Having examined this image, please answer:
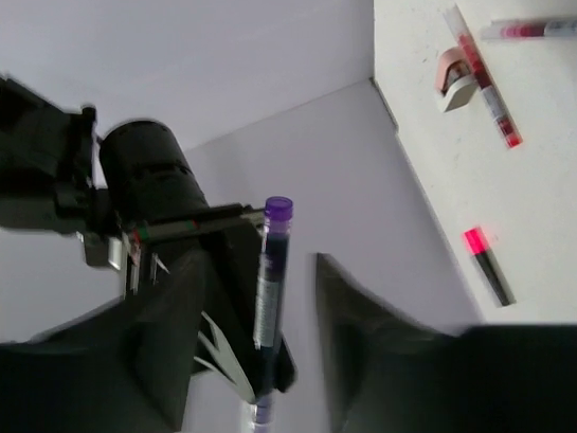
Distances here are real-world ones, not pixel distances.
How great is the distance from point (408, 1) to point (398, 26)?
0.068 meters

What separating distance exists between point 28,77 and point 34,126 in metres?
0.476

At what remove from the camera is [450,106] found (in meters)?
0.432

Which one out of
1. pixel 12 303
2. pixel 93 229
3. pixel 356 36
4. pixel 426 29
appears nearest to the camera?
pixel 93 229

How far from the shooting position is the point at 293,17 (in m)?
0.683

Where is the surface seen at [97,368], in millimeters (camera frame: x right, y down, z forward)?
(-30, 24, 63)

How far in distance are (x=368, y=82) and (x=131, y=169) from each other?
744 millimetres

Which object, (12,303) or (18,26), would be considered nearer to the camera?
(18,26)

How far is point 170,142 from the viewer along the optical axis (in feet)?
0.913

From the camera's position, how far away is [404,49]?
0.570 m

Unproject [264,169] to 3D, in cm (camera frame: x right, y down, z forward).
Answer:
(-5.2, -9.8, 87.8)

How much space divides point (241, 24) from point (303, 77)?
0.197m

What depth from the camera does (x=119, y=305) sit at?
0.094m

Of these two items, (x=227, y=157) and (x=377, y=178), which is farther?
(x=227, y=157)

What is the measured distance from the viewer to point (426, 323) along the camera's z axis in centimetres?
73.2

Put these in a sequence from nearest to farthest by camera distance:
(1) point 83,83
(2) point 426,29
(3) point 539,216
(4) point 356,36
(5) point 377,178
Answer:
(3) point 539,216 < (2) point 426,29 < (1) point 83,83 < (4) point 356,36 < (5) point 377,178

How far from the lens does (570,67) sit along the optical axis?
272 millimetres

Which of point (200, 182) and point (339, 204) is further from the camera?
point (200, 182)

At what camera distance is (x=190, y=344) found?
127 mm

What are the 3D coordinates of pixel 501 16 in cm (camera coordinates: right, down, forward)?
(16.4, -15.4, 32.2)

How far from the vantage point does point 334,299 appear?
0.101 meters

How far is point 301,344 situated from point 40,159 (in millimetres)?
602

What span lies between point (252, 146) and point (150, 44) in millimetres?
315
